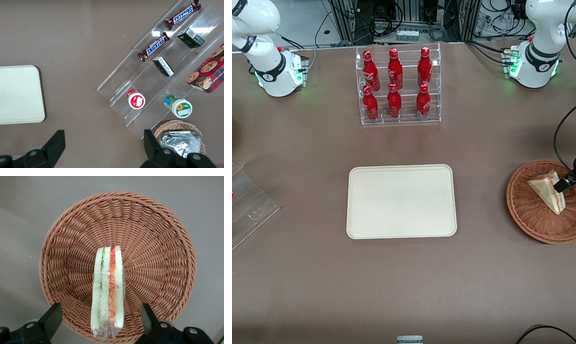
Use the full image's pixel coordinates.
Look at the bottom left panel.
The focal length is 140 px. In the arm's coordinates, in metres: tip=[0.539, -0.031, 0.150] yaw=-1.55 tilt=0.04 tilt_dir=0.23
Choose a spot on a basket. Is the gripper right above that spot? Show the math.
Basket: pixel (157, 246)
Where the gripper would land: (105, 291)
Gap right in the picture ≈ 0.107 m
Gap up in the picture ≈ 0.068 m
Picture right, in the arm's axes = (cos(yaw), sin(yaw)) = (cos(-1.55), sin(-1.55)) = (0.021, -1.000)
Picture up, in the arm's axes = (-sin(yaw), cos(yaw)) = (1.000, 0.021)
Move = gap right · picture right + gap up · picture up = 0.107 · (0.021, -1.000) + 0.068 · (1.000, 0.021) = (0.070, -0.106) m
New position = tip + move = (0.539, -0.031) + (0.070, -0.106) = (0.609, -0.137) m
Distance to move = √(0.070² + (-0.106)²) = 0.127 m
Lined up (within 0.02 m)? 0.127 ≥ 0.02, so no
